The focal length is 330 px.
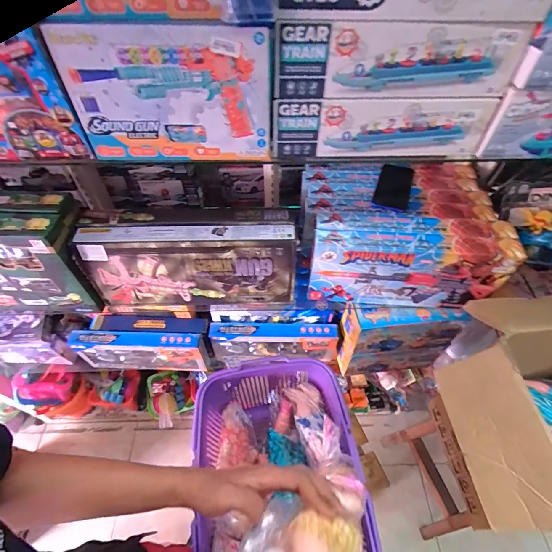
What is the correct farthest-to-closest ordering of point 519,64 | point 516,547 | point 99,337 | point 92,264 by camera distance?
point 516,547, point 99,337, point 92,264, point 519,64

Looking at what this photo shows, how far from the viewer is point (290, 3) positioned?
0.35 metres

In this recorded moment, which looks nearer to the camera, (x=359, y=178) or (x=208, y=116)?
(x=208, y=116)

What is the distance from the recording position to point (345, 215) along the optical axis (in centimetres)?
71.3

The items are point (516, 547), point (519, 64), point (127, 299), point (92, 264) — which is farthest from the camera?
point (516, 547)

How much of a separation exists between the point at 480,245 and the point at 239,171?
609 millimetres

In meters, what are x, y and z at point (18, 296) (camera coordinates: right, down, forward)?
(-0.567, 0.046, 0.733)

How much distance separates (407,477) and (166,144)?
56.41 inches

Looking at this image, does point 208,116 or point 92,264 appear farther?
point 92,264

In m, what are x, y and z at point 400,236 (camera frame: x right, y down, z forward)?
(0.253, -0.080, 0.673)

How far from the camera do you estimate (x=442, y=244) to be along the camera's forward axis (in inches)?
25.67

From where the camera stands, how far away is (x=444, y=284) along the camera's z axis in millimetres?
726

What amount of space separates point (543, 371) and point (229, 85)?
872 mm

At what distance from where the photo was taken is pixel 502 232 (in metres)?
0.67

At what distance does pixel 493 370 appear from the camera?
1.871 feet

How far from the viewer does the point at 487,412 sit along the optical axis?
0.57m

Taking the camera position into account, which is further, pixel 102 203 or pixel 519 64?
pixel 102 203

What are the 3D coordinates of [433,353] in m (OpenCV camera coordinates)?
(0.442, 0.217, 0.933)

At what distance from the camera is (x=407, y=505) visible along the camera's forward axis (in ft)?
4.10

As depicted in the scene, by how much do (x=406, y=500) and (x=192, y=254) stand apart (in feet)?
4.12

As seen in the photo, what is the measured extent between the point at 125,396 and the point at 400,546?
3.765 feet

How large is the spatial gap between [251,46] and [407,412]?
1.45 m

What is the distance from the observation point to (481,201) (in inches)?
28.64
